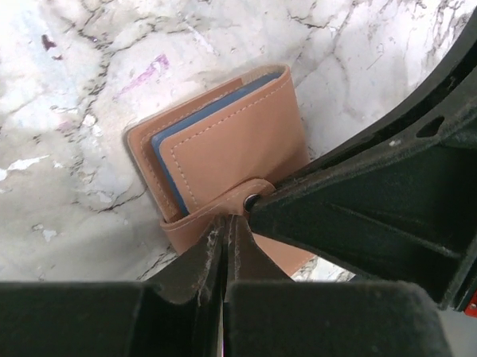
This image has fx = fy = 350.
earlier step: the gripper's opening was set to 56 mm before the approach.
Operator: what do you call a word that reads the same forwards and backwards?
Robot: it's called a palindrome.
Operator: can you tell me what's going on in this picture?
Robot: a black gripper is at the flap of a small tan wallet with stitched edges, which is lying on a pale marbled surface.
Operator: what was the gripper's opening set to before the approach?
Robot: it was set to 56 mm.
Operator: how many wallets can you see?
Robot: just one
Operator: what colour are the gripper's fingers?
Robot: black
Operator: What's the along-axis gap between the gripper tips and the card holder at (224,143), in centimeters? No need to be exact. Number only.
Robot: 2
